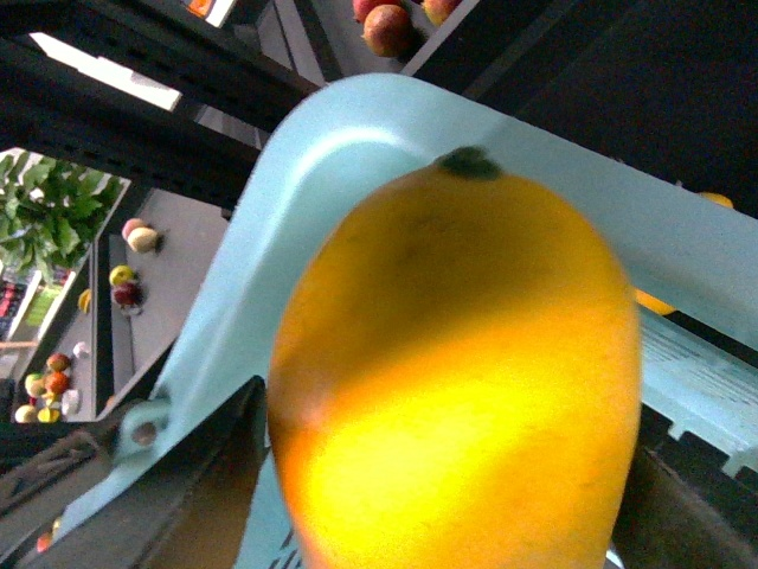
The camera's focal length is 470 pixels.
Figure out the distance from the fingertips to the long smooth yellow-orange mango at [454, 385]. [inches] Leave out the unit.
1.5
